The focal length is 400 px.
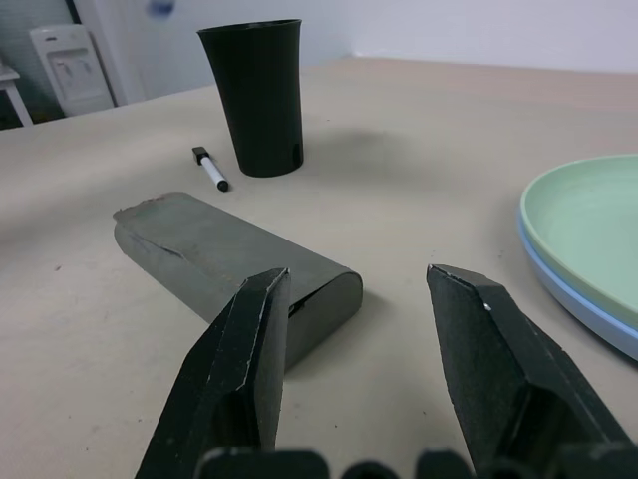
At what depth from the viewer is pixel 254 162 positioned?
320 millimetres

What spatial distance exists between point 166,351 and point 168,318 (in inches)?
0.87

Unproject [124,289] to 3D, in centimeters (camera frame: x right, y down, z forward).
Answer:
(-10.3, 2.6, 21.3)

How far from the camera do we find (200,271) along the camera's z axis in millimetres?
176

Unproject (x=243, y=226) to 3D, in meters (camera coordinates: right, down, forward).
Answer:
(-0.037, -0.008, 0.210)

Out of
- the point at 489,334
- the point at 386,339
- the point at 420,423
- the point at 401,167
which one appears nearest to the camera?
the point at 489,334

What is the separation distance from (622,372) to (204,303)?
168 mm

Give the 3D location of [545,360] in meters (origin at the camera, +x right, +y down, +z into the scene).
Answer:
(0.038, 0.019, 0.064)

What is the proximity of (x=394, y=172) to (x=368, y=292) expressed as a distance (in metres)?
0.152

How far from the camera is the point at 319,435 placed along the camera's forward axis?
0.433ft

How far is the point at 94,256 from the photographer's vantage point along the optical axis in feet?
0.809

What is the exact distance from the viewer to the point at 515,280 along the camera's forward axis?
0.633 feet

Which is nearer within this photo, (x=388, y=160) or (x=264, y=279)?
(x=264, y=279)

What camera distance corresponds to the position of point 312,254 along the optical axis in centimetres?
17.5

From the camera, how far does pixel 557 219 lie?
21.3 centimetres

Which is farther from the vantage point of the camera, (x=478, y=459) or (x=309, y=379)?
(x=309, y=379)

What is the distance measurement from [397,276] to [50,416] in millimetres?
158

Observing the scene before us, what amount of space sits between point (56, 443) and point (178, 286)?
0.254ft

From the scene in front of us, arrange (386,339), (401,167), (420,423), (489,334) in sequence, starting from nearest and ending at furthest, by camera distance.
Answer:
(489,334)
(420,423)
(386,339)
(401,167)

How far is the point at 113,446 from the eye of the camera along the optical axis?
13.6 cm

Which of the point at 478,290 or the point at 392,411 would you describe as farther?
the point at 392,411

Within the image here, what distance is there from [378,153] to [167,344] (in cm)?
25.0

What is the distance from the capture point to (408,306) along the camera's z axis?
0.182m
